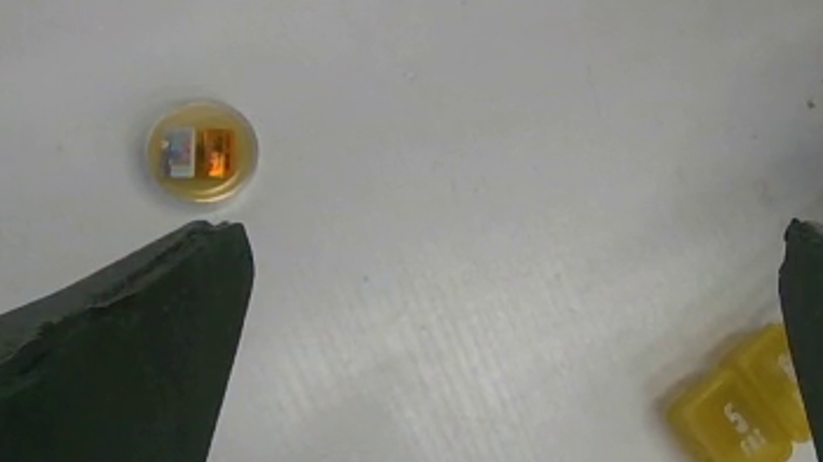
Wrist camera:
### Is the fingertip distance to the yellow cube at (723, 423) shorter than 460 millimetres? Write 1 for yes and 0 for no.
1

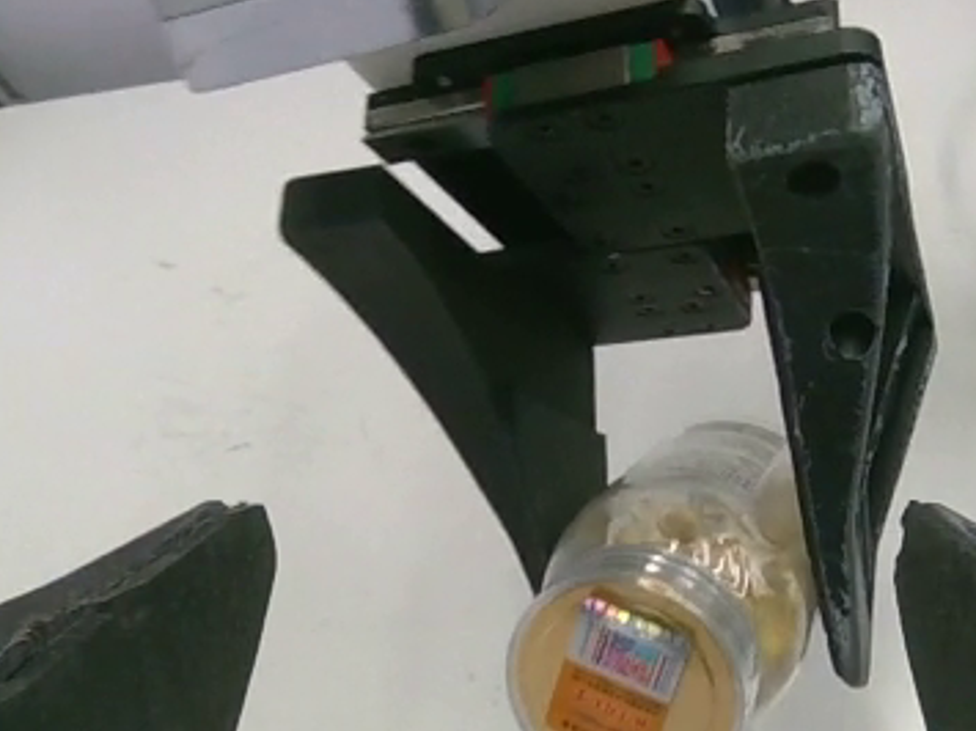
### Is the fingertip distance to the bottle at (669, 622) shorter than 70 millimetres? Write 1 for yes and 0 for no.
1

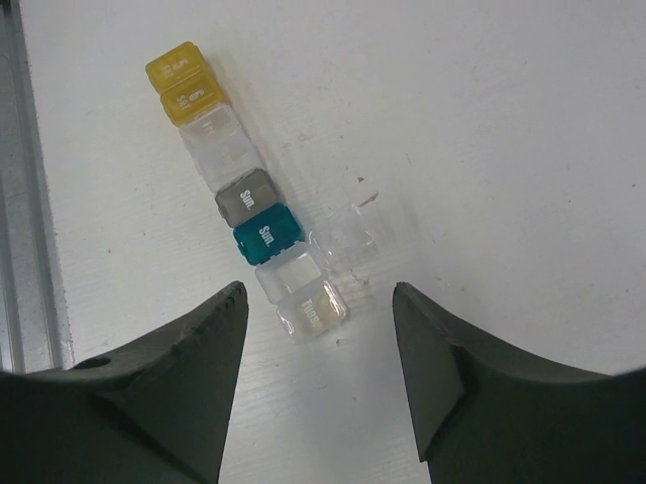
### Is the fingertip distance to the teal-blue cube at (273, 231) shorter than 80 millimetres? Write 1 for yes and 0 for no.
0

